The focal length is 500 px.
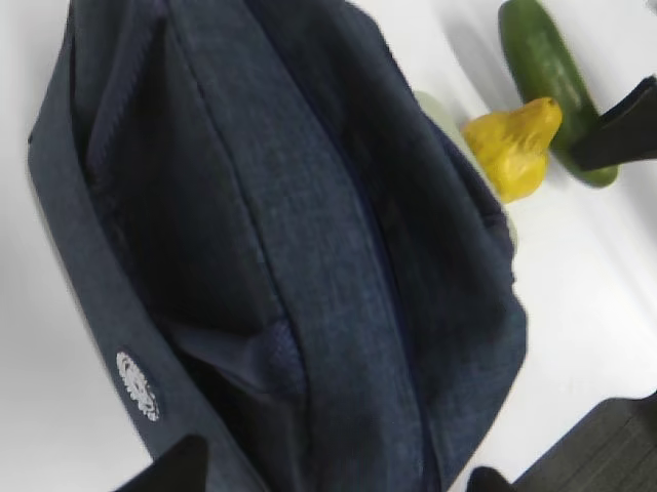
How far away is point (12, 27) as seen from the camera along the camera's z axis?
28.8cm

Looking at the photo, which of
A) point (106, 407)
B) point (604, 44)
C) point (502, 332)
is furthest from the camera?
point (604, 44)

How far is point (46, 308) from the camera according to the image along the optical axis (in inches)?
9.63

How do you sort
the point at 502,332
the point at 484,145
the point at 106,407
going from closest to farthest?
1. the point at 502,332
2. the point at 106,407
3. the point at 484,145

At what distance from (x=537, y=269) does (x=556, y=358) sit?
0.213 ft

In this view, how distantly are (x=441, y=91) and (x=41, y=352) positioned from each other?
1.084 ft

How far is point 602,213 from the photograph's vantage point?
43.4cm

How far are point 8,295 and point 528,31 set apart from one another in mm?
381

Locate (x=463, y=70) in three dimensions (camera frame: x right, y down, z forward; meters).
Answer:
(0.115, -0.136, 0.431)

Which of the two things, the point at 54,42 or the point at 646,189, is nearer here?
the point at 54,42

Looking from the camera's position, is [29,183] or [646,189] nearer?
[29,183]

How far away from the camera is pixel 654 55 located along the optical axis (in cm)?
57.4

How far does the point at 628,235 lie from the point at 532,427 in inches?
8.20

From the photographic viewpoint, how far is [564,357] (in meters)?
0.358

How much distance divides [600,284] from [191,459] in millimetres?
372

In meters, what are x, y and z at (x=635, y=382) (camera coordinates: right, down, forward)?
(0.228, 0.114, 0.378)

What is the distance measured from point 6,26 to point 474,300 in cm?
29.4

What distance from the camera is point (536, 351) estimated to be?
35.0cm

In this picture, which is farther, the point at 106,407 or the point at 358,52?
the point at 106,407

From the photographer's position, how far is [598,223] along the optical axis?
427mm

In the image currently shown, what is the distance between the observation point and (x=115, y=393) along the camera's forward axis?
0.243 m

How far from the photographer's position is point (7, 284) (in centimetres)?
23.9

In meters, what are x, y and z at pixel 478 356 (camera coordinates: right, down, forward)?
(0.049, 0.041, 0.164)
